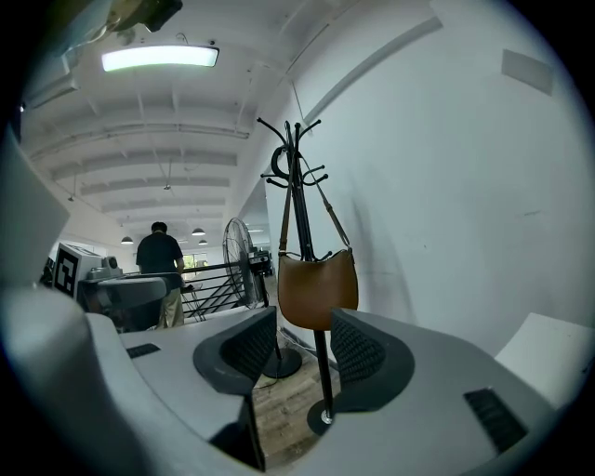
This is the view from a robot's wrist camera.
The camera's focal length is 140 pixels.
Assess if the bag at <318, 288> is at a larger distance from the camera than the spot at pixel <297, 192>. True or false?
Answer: false
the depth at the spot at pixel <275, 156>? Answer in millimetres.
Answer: 553
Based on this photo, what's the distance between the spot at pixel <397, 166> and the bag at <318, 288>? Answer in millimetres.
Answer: 658
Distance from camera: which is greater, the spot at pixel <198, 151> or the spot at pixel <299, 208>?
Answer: spot at pixel <198, 151>
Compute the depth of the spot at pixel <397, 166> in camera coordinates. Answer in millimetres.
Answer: 551
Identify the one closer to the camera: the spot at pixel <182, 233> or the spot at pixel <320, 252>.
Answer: spot at pixel <320, 252>
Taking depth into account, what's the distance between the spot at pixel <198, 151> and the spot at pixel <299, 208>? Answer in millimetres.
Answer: 3613
